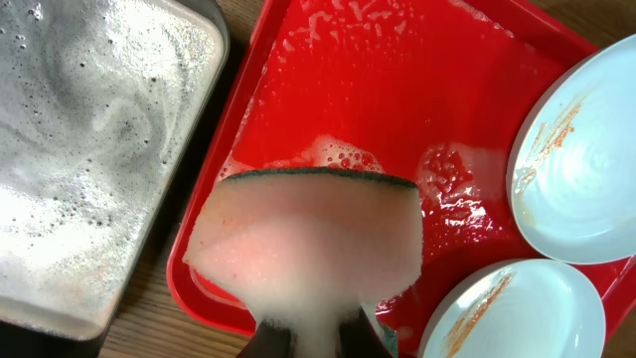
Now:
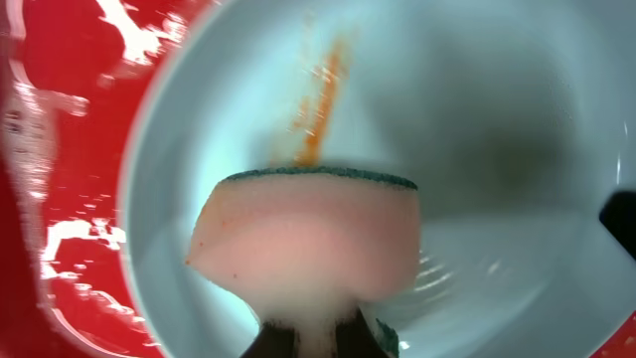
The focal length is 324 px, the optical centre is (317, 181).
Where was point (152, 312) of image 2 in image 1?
hidden
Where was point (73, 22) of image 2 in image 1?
[263, 143]
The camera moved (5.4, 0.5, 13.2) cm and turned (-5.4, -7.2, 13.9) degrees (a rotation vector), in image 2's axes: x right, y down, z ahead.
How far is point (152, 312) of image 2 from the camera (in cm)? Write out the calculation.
Same point in image 1: hidden, so can't triangulate
Depth by eye ~ 12.2 cm
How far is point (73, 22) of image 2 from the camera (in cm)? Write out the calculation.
Same point in image 1: (263, 143)
Lens distortion: small
With the camera's turn undone = (263, 143) rotated by (5.4, 7.2, -13.9) degrees = (292, 122)
Shift in x = 292 - 73 = 219 px
Pixels from centre = 292 - 317 = -25 px
Depth = (focal length * move right - pixels from centre * move ahead) / shift = (324 * 5.4 - (-25) * 13.2) / 219 = (1749.6 - (-330)) / 219 = 2079.6 / 219 = 9.5 cm
